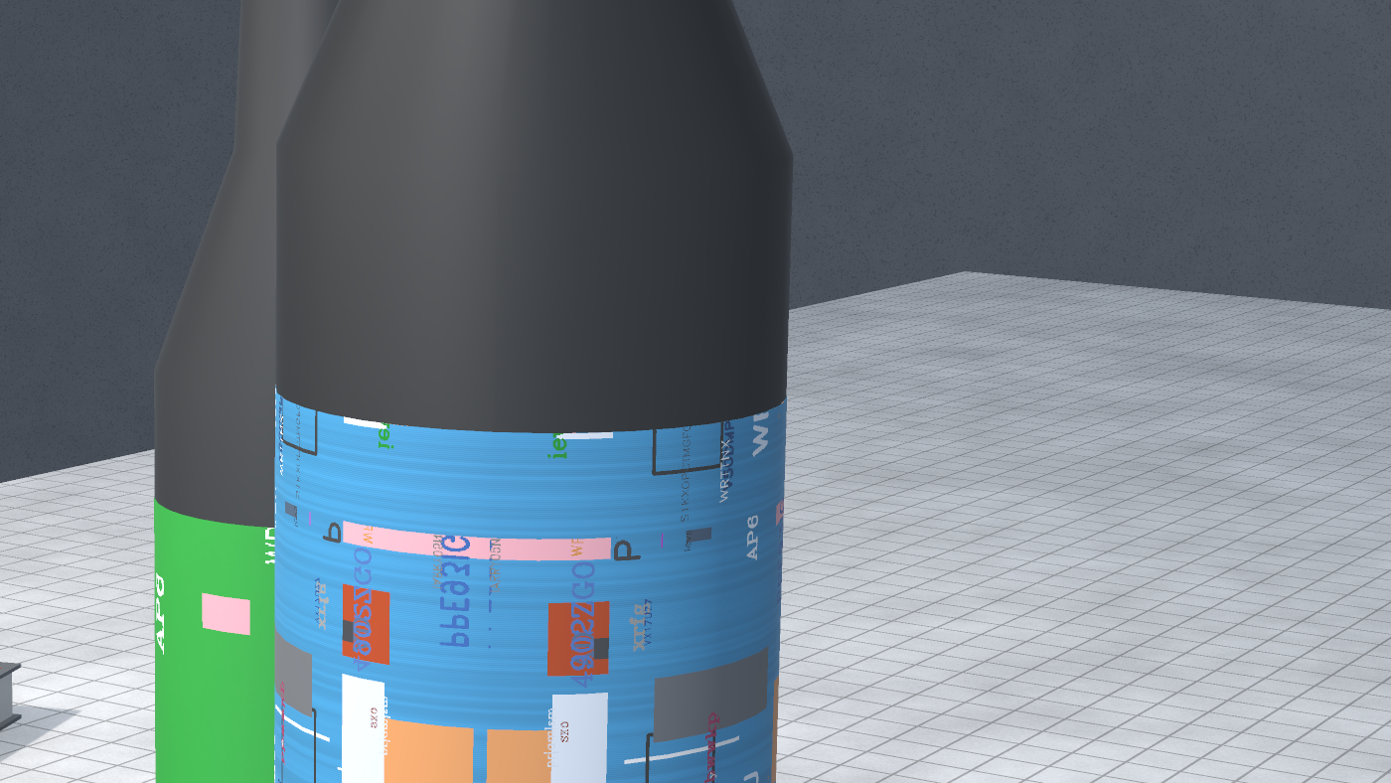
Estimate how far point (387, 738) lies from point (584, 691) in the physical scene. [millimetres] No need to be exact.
29 millimetres
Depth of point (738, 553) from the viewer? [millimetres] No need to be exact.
439 millimetres
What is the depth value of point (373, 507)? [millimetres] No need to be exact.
428 millimetres
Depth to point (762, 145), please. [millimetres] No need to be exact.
436 millimetres
